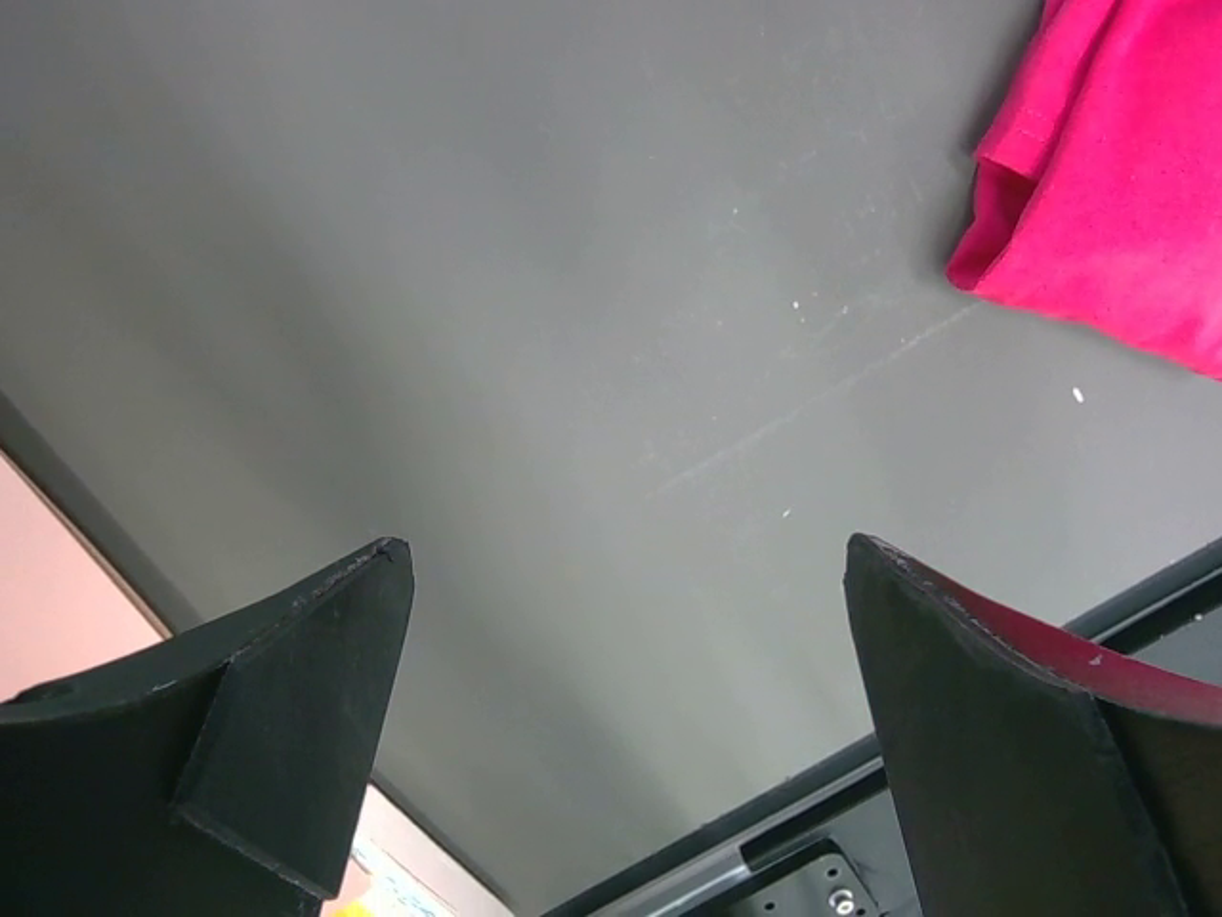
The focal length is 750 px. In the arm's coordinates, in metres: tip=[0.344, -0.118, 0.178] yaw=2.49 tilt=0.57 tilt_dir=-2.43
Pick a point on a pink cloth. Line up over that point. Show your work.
Pink cloth: at (1096, 230)
Where the gripper would land: (579, 384)
Gap right in the image ≈ 0.188 m
Gap up in the image ≈ 0.059 m
Image right, in the arm's axes = (cos(yaw), sin(yaw)) = (cos(2.49), sin(2.49)) = (-0.795, 0.606)
Image up, in the arm's axes = (-sin(yaw), cos(yaw)) = (-0.606, -0.795)
Move = gap right × image right + gap up × image up = 0.188 × (-0.795, 0.606) + 0.059 × (-0.606, -0.795) = (-0.185, 0.067) m
Goal = tip + move = (0.344, -0.118) + (-0.185, 0.067) = (0.159, -0.051) m
Length of the move = √((-0.185)² + 0.067²) = 0.197 m
Lined up before moving (within 0.02 m)? 0.197 ≥ 0.02, so no
